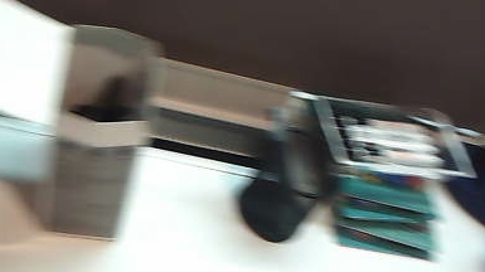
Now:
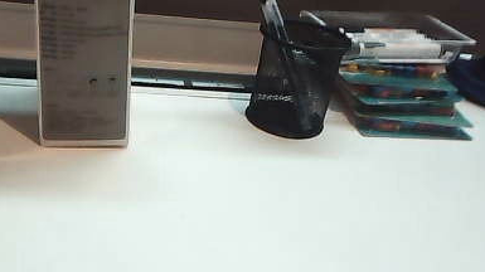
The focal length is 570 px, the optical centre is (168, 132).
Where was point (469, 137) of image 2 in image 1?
[431, 259]
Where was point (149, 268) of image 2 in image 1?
out of view
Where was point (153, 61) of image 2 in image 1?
[162, 99]
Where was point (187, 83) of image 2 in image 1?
[187, 143]
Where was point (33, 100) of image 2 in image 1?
[38, 158]
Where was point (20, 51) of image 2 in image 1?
hidden
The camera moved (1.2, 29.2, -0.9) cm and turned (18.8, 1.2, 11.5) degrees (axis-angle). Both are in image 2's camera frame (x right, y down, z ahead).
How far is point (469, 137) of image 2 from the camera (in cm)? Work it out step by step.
Match in image 1: (431, 259)
Lens distortion: small
With the camera's turn undone = (431, 259) rotated by (-18.8, -1.2, -11.5) degrees = (490, 411)
Parallax in y = 411 − 137 = 274 px
Pixels from centre = 411 − 132 = 279 px
Depth = (focal length × move down − pixels from centre × move ahead) / parallax = (570 × 29.2 − 279 × (-0.9)) / 274 = (16644 − (-251.1)) / 274 = 16895.1 / 274 = 61.7 cm
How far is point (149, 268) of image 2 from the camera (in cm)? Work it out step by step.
Match in image 1: out of view, so can't triangulate
Estimated depth ≈ 39.1 cm
